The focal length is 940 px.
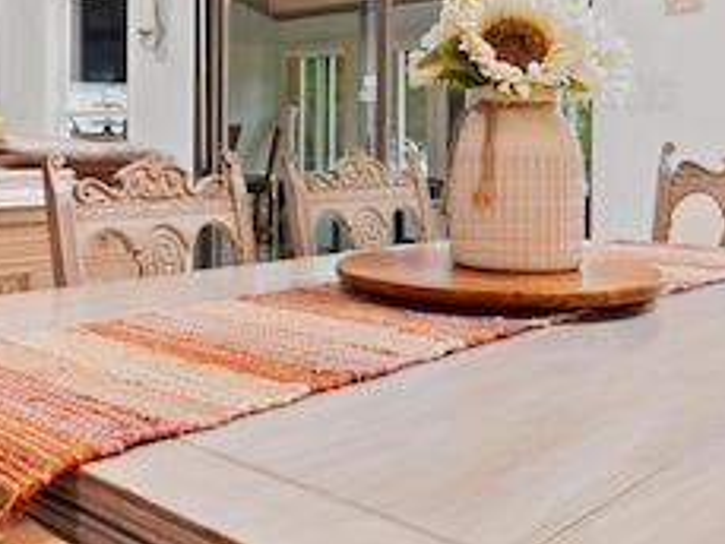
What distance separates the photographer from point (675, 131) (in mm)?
3170

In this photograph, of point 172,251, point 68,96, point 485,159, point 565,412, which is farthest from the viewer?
point 68,96

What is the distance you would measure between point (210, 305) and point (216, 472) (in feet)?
2.04

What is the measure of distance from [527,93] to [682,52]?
205 cm

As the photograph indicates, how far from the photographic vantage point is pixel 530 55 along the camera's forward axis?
1302mm

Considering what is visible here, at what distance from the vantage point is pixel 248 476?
0.67m

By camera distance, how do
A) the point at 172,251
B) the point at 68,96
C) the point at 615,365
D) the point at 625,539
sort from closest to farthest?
the point at 625,539
the point at 615,365
the point at 172,251
the point at 68,96

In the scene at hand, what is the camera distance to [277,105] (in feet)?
16.5

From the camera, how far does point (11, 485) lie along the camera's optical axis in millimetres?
651

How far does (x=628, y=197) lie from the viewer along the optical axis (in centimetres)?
332

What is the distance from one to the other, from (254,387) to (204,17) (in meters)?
4.31

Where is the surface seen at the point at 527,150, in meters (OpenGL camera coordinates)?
(0.22, 0.17, -1.33)

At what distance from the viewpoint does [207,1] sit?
15.9 feet

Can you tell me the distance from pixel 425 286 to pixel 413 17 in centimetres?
461

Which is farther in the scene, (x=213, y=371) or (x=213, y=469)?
(x=213, y=371)

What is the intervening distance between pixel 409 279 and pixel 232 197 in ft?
1.94

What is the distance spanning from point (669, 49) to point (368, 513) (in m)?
2.87

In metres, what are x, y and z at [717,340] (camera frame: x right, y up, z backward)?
(0.41, -0.07, -1.16)

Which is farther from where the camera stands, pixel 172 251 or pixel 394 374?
pixel 172 251

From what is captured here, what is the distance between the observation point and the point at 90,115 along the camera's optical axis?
6.20m

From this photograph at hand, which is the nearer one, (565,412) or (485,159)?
(565,412)

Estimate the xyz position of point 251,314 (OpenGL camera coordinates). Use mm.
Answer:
(-146, -51, -1213)

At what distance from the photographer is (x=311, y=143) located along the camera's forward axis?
4932 mm
